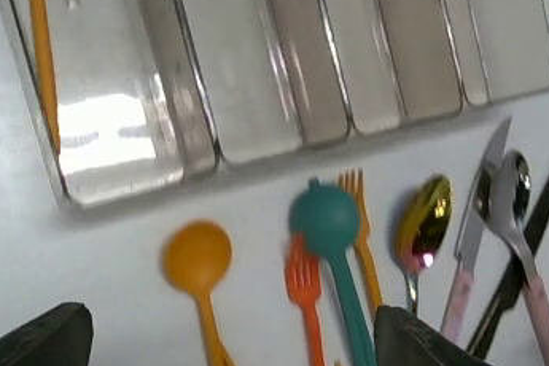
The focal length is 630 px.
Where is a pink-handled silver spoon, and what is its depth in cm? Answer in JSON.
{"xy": [510, 183], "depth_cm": 43.5}
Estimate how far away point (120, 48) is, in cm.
35.6
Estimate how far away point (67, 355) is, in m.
0.134
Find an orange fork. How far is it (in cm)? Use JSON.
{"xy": [301, 263], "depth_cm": 39.5}
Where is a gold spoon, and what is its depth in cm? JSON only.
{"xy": [428, 212], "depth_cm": 40.5}
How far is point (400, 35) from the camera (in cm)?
42.5
